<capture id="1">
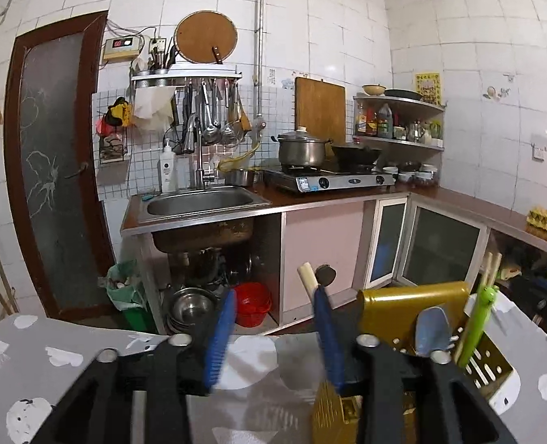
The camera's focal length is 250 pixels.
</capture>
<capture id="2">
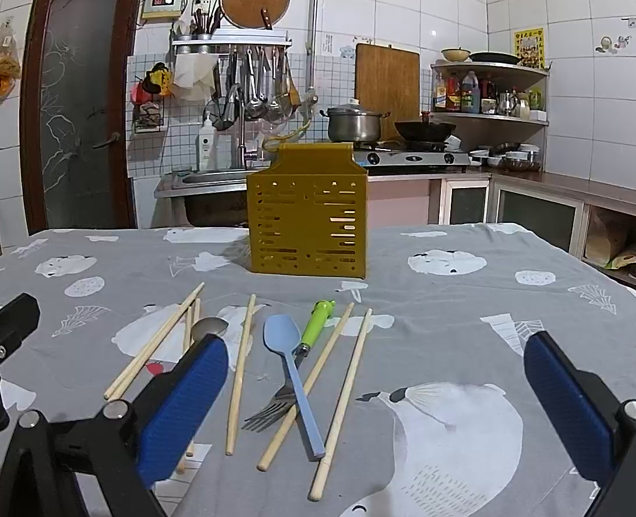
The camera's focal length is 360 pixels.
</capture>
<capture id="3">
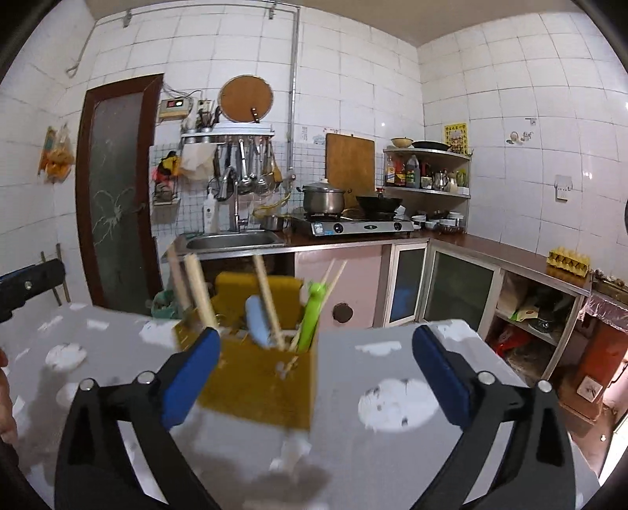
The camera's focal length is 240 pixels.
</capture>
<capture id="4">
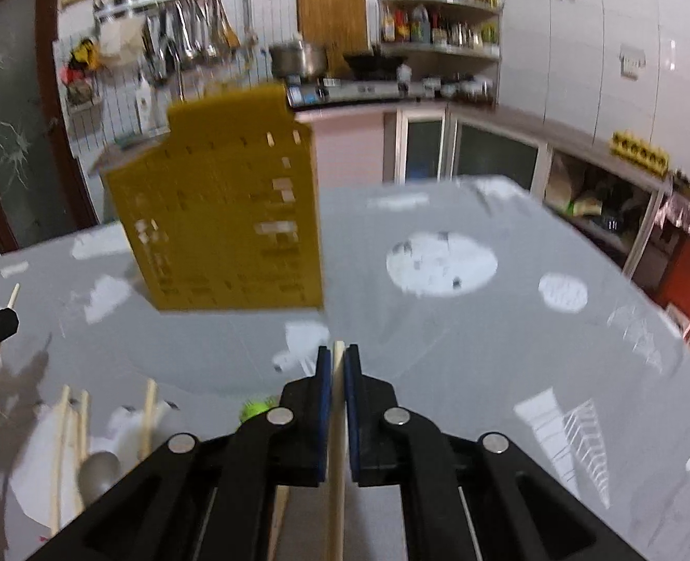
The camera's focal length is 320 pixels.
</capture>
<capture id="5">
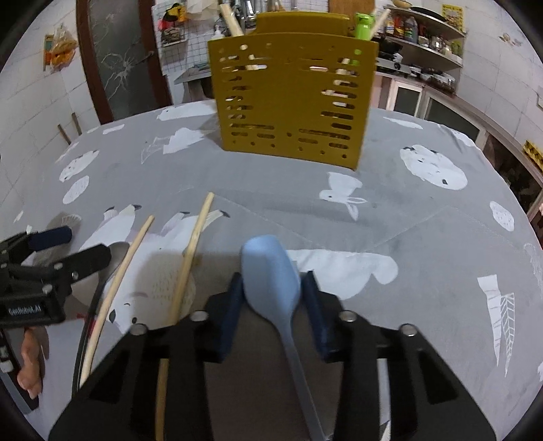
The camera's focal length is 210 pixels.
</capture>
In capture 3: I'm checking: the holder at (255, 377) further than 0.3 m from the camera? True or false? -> false
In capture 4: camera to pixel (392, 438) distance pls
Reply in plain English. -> The distance between the lens and pixel (392, 438) is 0.073 m.
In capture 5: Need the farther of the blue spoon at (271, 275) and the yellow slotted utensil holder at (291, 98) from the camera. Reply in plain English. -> Given the blue spoon at (271, 275) and the yellow slotted utensil holder at (291, 98), the farther one from the lens is the yellow slotted utensil holder.
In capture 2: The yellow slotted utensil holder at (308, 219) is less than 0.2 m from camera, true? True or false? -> false
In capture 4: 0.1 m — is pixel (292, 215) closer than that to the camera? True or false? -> false
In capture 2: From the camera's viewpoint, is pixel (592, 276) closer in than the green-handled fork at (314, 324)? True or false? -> false
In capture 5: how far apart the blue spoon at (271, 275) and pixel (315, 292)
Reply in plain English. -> Pixel (315, 292) lies at a distance from the blue spoon at (271, 275) of about 0.029 m.
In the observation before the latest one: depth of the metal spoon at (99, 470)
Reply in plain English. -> The depth at the metal spoon at (99, 470) is 0.127 m.
